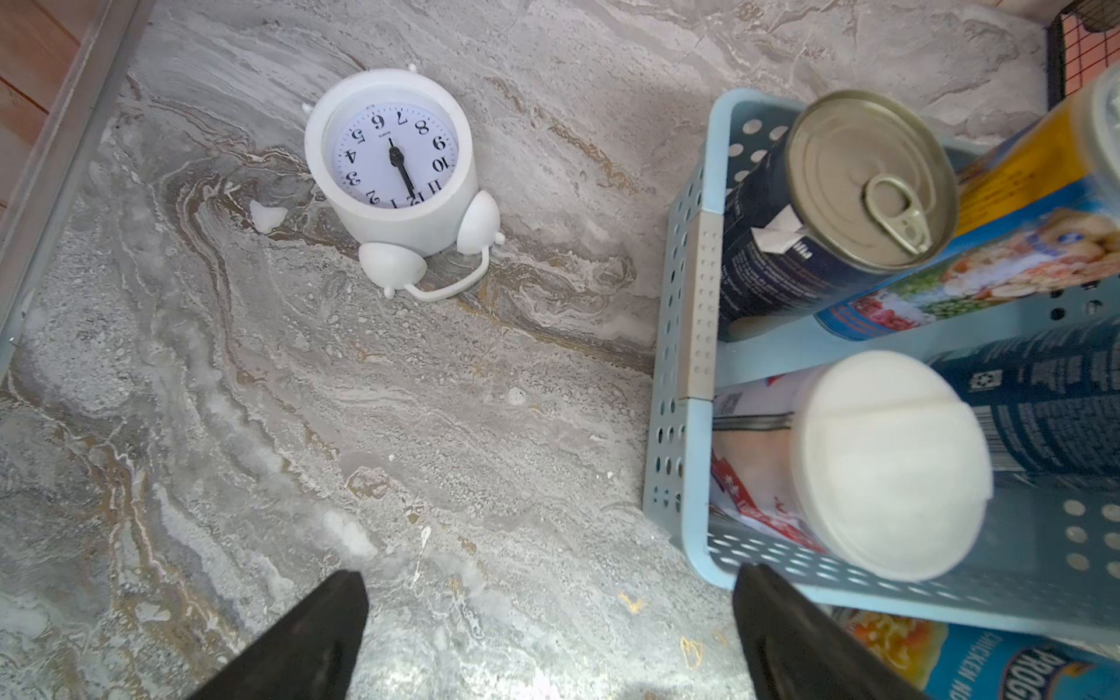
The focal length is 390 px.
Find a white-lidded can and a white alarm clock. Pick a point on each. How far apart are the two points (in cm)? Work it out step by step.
White-lidded can: at (853, 465), depth ≈ 11.9 cm
White alarm clock: at (387, 137), depth ≈ 22.1 cm
Gap in the image plane ≈ 23.5 cm
Depth gap = 22.1 − 11.9 = 10.2 cm
Distance = √(gap in the image plane² + depth gap²) = √(23.5² + 10.2²) = 25.6 cm
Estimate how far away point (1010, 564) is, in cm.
24.7
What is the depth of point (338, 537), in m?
0.208
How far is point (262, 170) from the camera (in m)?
0.238
